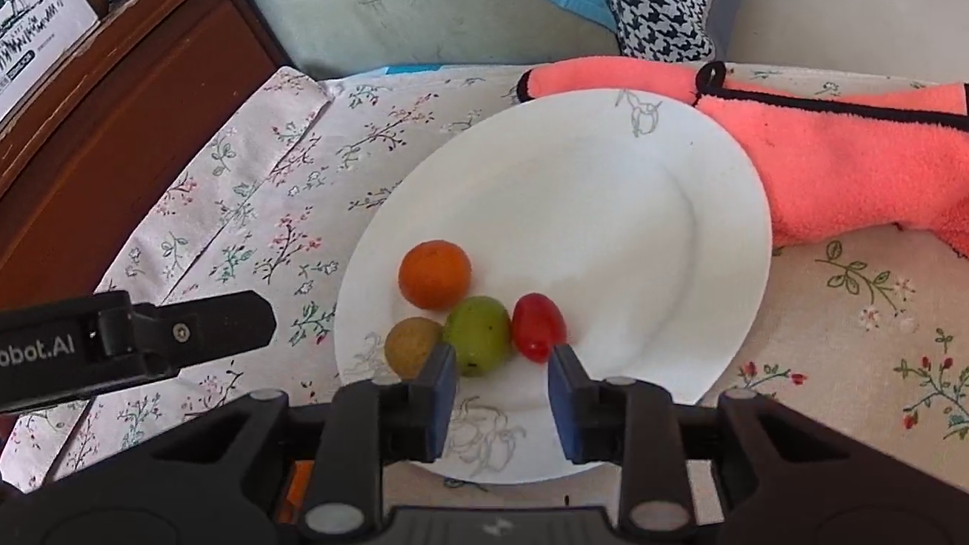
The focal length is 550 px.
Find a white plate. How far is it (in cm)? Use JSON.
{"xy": [615, 204], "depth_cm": 25.5}
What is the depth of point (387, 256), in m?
0.29
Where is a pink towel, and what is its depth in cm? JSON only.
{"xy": [912, 174], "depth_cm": 16.6}
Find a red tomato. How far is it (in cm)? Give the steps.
Position in the image: (538, 326)
Edges: (515, 347), (557, 306)
Size in pixels = sqrt((557 - 515)^2 + (347 - 306)^2) = 59 px
Real size: about 2.3 cm
Depth = focal length * real size / size in pixels = 550 * 2.3 / 59 = 21.4 cm
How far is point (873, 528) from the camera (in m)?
0.05
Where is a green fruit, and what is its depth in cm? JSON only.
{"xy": [478, 335], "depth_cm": 21.2}
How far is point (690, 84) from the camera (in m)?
0.27
